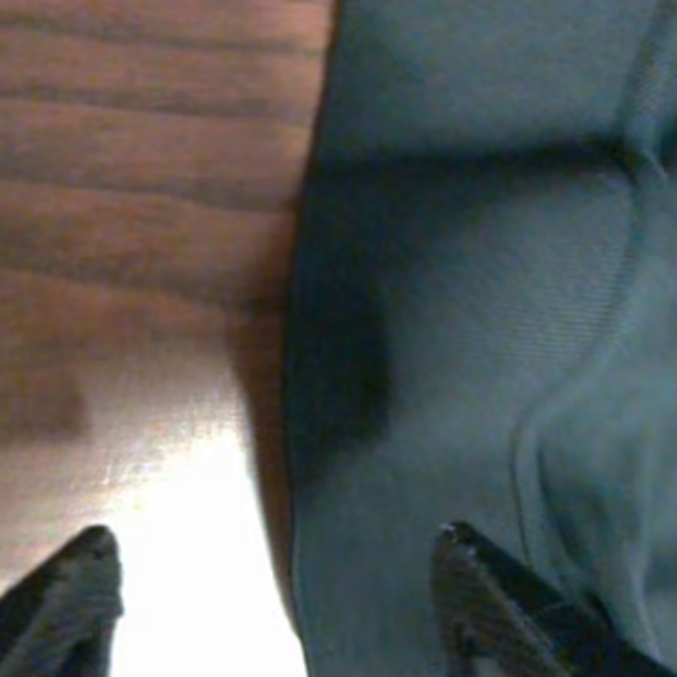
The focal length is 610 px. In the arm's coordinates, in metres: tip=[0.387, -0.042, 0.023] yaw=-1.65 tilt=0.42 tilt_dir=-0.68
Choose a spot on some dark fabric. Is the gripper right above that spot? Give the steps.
Dark fabric: at (580, 358)
Where the gripper would land: (236, 487)
Offset right in the image ≈ 0.068 m
Offset up in the image ≈ 0.026 m
Image right, in the arm's axes = (cos(yaw), sin(yaw)) = (cos(-1.65), sin(-1.65)) = (-0.079, -0.997)
Image up, in the arm's axes = (-sin(yaw), cos(yaw)) = (0.997, -0.079)
Move = offset right × image right + offset up × image up = 0.068 × (-0.079, -0.997) + 0.026 × (0.997, -0.079) = (0.021, -0.070) m
New position = tip + move = (0.387, -0.042) + (0.021, -0.070) = (0.408, -0.112) m
Distance to move = √(0.021² + (-0.070)²) = 0.073 m
Lined up (within 0.02 m)? 0.073 ≥ 0.02, so no
